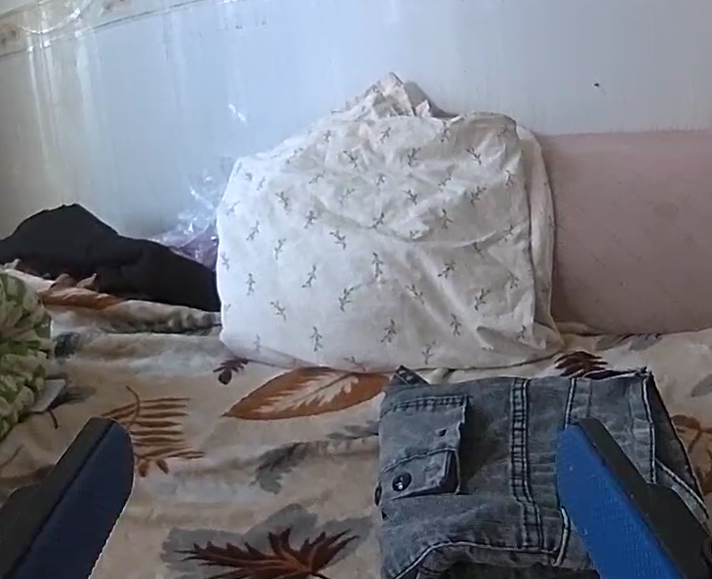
Seen from the camera, the folded pants at 490,486 lies at a depth of 36 centimeters.
Seen from the camera, the spot at pixel 201,344 lies at a depth of 71 centimeters.
The spot at pixel 389,163 has a depth from the camera of 71 centimeters.
A string stretched from the folded pants at 490,486 to the spot at pixel 187,535 would measure 23 centimeters.
Relative to the camera, the spot at pixel 187,441 sits at a depth of 54 centimeters.
Of the spot at pixel 604,304 and the spot at pixel 312,574, nearest the camera position is the spot at pixel 312,574.
Measured from the camera, the spot at pixel 187,535 is 41 centimeters away.
